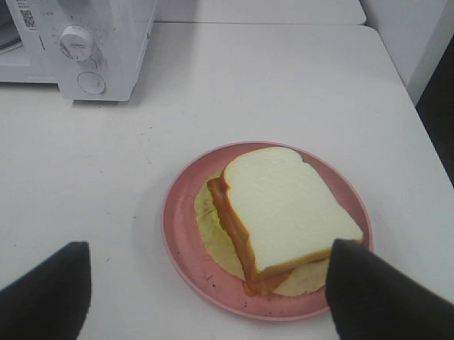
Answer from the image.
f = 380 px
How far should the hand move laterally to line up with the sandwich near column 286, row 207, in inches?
From here, 3.1 in to the right.

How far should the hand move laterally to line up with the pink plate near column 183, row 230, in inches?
From here, 0.9 in to the left.

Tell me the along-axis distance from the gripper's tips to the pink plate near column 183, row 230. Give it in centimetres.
The pink plate near column 183, row 230: 25.2 cm.

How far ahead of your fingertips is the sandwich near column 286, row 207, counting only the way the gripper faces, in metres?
Approx. 0.227 m.

